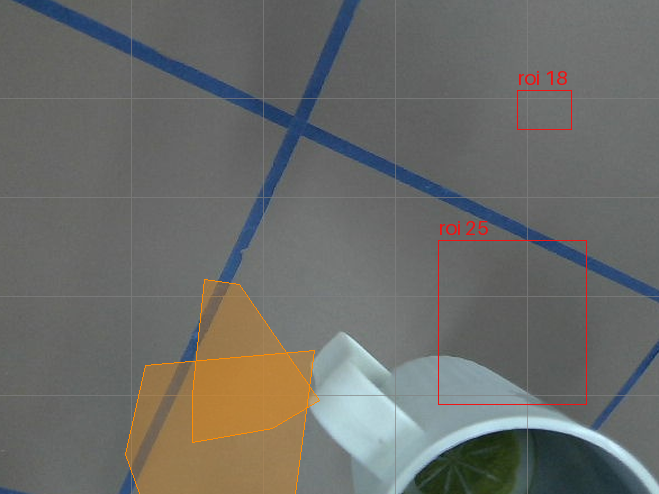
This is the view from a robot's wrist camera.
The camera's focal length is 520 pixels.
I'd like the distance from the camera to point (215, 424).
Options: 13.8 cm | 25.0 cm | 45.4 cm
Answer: 45.4 cm
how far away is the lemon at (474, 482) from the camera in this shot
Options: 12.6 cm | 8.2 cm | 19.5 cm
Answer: 19.5 cm
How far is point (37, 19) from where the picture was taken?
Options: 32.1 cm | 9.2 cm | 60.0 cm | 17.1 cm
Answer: 32.1 cm
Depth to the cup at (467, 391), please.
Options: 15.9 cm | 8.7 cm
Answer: 15.9 cm
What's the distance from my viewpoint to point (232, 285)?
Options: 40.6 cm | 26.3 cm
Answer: 40.6 cm
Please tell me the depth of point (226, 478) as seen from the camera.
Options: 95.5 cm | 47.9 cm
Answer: 47.9 cm
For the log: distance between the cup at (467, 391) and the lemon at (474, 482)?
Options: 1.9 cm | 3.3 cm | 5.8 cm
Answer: 5.8 cm
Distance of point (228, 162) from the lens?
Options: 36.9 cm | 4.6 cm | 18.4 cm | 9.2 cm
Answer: 36.9 cm
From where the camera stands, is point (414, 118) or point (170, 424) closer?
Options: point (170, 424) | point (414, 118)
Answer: point (414, 118)
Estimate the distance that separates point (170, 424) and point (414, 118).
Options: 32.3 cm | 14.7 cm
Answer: 32.3 cm
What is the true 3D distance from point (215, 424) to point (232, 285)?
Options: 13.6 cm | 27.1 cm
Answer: 13.6 cm
